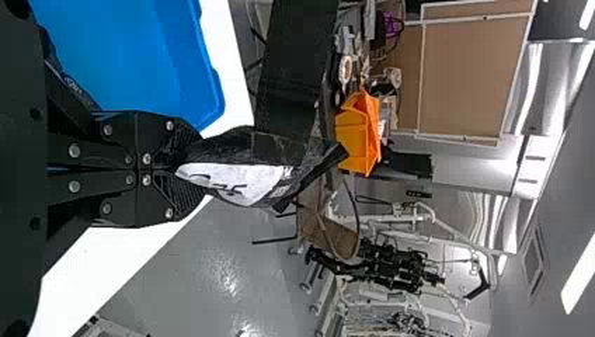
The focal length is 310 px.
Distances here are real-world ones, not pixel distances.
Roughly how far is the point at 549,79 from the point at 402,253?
2.824 m

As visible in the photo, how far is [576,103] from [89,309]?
16.153 ft

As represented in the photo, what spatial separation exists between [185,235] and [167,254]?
0.148 meters

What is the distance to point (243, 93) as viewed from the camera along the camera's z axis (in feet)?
2.312

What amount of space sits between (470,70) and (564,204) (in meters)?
2.223

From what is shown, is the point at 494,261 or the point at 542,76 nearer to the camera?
the point at 542,76

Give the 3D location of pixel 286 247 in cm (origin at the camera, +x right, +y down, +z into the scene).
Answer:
(-14.1, 76.9, 291.1)

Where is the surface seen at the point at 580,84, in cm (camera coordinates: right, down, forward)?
(323.6, -95.8, 351.5)

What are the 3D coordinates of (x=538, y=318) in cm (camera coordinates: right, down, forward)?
(315.4, 201.3, 403.2)

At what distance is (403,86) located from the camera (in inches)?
130.36

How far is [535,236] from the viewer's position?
172.95 inches

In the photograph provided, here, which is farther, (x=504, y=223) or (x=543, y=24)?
(x=504, y=223)

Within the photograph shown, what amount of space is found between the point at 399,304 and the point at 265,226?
329.9 centimetres

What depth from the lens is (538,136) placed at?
3850 millimetres

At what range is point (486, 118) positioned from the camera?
10.349ft

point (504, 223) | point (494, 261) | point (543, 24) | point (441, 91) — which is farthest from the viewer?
point (494, 261)

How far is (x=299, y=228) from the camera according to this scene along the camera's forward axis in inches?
78.78

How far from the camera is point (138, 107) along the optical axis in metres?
0.456

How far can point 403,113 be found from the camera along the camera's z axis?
346.2cm

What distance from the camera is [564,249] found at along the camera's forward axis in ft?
11.799

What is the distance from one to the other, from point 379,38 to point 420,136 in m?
1.269

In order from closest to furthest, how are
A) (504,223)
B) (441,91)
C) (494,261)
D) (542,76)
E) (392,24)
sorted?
(392,24)
(441,91)
(542,76)
(504,223)
(494,261)

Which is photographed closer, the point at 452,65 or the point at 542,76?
the point at 452,65
